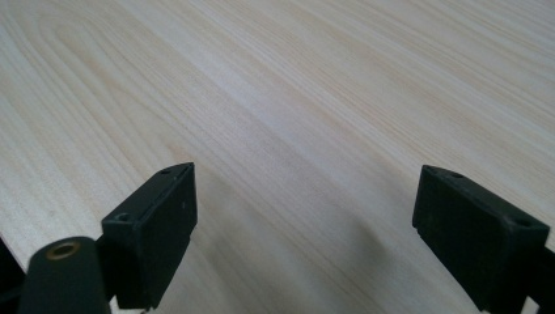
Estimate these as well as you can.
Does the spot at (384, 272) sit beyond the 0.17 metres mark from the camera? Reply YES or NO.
NO.
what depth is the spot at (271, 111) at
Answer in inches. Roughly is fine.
I'd estimate 6 inches.
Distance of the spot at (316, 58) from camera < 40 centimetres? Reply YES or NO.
YES.
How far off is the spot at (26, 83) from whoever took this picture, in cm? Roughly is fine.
Somewhere near 14 centimetres.
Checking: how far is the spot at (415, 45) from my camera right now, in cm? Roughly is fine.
Maybe 17 centimetres.
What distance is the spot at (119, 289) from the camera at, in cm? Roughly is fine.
Estimated at 6 centimetres.
